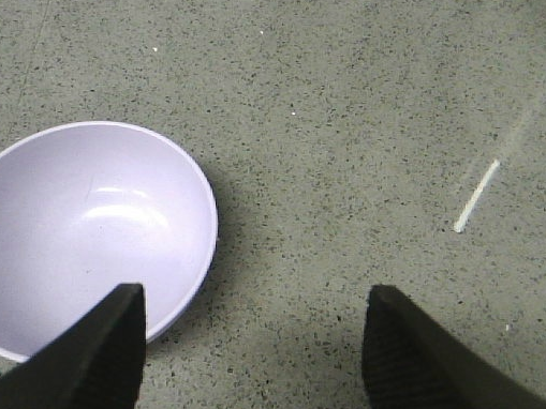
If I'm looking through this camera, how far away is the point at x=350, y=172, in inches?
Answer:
14.1 in
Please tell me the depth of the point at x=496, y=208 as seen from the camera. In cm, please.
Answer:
34.9 cm
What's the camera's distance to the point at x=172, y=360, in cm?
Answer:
29.0 cm
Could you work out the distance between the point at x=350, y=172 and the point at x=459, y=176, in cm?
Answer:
7.3 cm
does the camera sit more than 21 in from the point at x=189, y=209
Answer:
Nope
